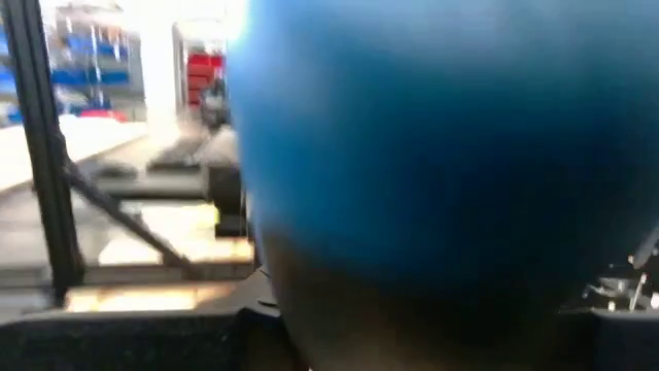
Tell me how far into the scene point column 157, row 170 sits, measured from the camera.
40.0 inches.
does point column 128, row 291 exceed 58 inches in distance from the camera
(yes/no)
No.
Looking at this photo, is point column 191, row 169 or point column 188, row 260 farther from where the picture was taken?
Point column 191, row 169.
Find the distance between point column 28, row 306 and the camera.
21.9 inches.
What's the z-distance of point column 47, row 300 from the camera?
22.5 inches.
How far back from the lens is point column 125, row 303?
23.1 inches.
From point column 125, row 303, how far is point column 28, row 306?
5.8 inches.
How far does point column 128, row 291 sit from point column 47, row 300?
4.7 inches.
